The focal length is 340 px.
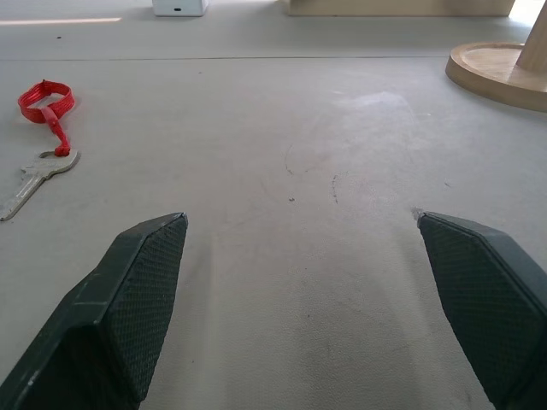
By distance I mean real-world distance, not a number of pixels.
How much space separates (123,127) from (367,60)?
0.660 feet

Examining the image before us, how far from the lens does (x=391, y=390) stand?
88mm

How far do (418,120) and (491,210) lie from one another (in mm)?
81

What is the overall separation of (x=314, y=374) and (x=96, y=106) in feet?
0.680

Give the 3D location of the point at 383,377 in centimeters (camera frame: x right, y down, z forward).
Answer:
(3.0, 4.6, 9.0)

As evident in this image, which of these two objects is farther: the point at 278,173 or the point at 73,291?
the point at 278,173

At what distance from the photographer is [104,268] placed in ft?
0.218

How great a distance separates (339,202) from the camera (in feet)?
0.476

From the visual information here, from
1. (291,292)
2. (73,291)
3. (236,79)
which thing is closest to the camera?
(73,291)

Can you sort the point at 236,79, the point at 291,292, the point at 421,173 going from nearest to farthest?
the point at 291,292 < the point at 421,173 < the point at 236,79

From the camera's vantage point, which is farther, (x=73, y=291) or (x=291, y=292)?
(x=291, y=292)

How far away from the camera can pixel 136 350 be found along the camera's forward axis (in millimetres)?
66

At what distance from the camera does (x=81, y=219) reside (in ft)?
0.448

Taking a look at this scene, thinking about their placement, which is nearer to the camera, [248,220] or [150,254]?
[150,254]

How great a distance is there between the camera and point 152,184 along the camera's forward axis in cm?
15.4

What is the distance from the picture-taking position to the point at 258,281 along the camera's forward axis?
113 mm

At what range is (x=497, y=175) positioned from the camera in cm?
15.9

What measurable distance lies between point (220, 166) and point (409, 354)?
112mm

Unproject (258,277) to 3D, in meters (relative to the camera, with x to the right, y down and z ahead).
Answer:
(-0.005, 0.024, 0.115)

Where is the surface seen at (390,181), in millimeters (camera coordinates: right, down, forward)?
(54, -11, 156)

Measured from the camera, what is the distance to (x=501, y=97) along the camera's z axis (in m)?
0.215

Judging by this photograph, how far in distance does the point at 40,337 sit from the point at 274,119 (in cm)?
17.0
